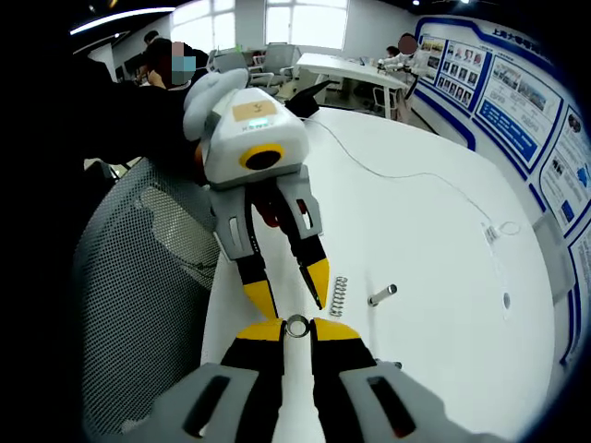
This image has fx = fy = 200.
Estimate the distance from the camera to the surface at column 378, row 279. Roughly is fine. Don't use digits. Twenty-six centimetres
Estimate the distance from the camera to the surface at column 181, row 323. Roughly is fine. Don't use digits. Twenty-two centimetres
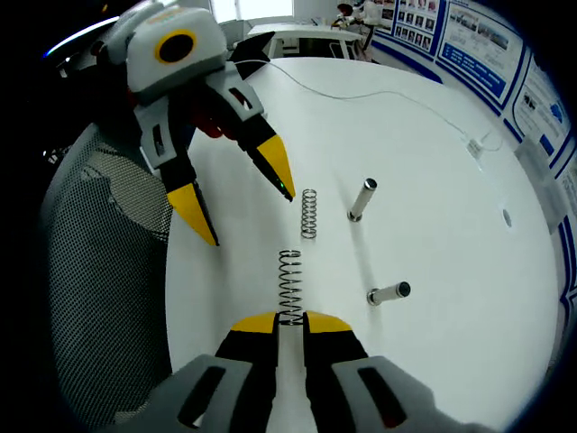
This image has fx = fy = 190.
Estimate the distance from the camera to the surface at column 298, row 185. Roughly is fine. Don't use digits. Twenty-two centimetres
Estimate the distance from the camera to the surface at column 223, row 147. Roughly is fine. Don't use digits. Twenty-six centimetres
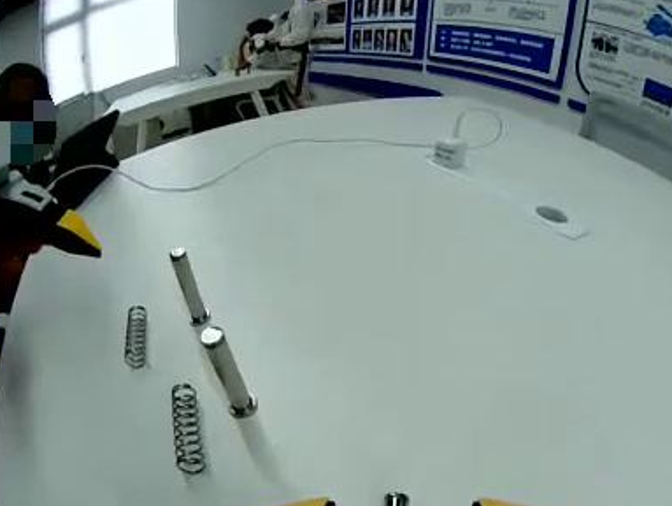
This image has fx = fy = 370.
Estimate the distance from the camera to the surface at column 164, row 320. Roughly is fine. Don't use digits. Twenty-six centimetres
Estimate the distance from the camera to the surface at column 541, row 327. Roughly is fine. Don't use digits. Twenty-three centimetres
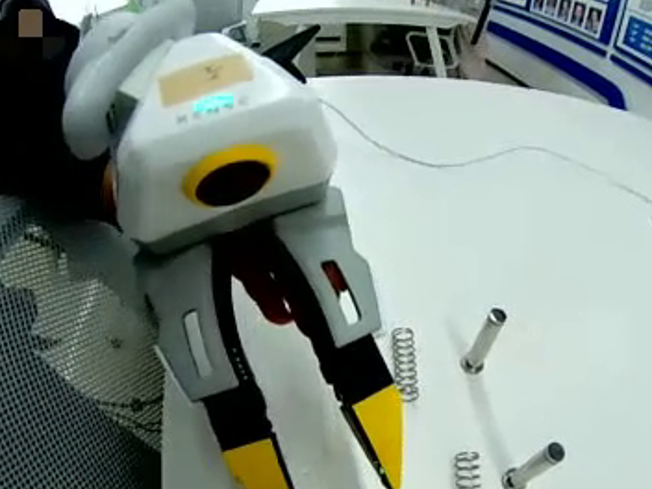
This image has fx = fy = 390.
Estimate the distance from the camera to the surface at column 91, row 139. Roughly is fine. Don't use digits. Ten centimetres
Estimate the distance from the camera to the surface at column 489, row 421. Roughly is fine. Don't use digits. Twenty-two centimetres
